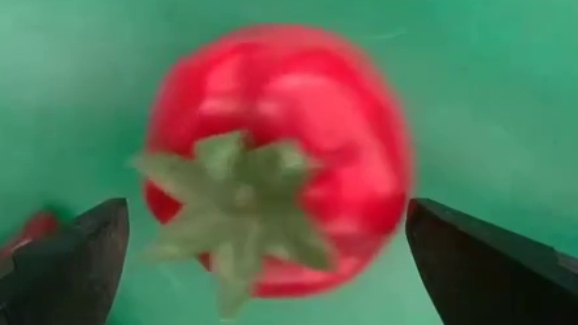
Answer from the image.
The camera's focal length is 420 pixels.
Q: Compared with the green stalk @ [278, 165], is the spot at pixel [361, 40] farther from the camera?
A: Yes.
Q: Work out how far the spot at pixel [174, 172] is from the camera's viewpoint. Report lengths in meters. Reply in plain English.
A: The distance between the lens and the spot at pixel [174, 172] is 0.095 m.
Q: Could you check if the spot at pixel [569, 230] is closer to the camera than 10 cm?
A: No.
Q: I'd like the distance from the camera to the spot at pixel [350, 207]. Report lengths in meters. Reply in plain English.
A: The camera sees the spot at pixel [350, 207] at a depth of 0.106 m.
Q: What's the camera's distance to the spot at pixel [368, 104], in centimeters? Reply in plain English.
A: From the viewpoint of this photo, the spot at pixel [368, 104] is 11.4 cm away.
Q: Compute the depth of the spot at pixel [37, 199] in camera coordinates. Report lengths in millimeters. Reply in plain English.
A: From the lens, the spot at pixel [37, 199] is about 149 mm away.
